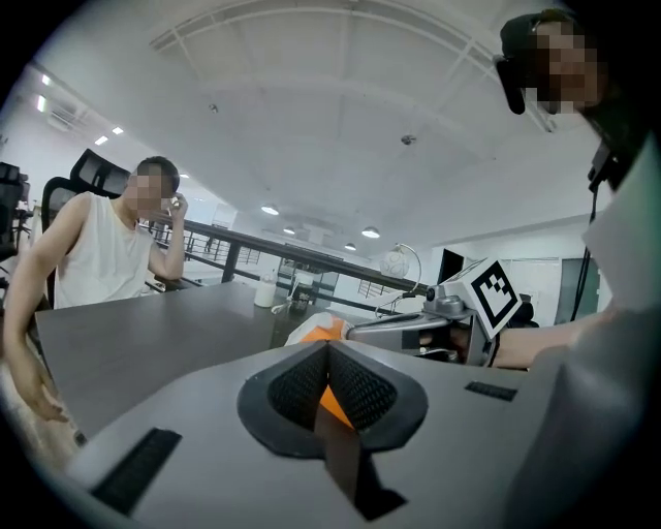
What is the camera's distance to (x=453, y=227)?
259.4cm

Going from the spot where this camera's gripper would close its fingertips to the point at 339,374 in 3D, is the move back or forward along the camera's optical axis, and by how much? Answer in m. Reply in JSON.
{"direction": "back", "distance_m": 0.020}

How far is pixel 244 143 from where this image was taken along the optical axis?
9.551 feet

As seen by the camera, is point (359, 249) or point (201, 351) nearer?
point (201, 351)

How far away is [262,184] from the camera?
4.352 m

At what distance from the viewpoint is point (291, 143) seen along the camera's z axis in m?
2.861

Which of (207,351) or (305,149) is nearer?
(207,351)

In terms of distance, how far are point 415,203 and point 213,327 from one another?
15.028 feet

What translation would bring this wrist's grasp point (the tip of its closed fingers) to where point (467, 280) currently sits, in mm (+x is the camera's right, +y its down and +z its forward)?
(123, -38, 9)

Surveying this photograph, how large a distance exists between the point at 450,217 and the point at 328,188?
3076 millimetres

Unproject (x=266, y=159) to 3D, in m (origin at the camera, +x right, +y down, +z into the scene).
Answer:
(-1.591, -2.701, 3.413)

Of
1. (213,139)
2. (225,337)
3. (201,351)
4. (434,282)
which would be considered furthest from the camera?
(434,282)

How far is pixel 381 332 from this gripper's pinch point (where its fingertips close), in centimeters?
5.9

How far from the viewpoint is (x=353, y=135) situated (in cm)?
244.1

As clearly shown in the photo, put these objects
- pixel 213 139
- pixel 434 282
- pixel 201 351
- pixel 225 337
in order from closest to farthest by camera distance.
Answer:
pixel 201 351, pixel 225 337, pixel 213 139, pixel 434 282

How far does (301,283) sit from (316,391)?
493 mm

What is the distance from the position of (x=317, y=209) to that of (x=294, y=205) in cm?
79.7

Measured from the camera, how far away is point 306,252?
89.9 centimetres

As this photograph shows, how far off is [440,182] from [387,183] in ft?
4.019

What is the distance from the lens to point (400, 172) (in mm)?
2966

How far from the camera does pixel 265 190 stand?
4602 millimetres

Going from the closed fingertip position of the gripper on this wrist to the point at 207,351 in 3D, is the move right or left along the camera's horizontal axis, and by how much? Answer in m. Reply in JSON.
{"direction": "left", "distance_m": 0.219}

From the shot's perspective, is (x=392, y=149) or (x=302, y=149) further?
(x=302, y=149)

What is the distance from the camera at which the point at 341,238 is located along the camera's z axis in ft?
19.792

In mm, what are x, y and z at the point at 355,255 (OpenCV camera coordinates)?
(1183, -388, 6794)

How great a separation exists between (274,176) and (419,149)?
12.089ft

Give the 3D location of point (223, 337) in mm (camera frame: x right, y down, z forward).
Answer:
(-219, 152, 271)
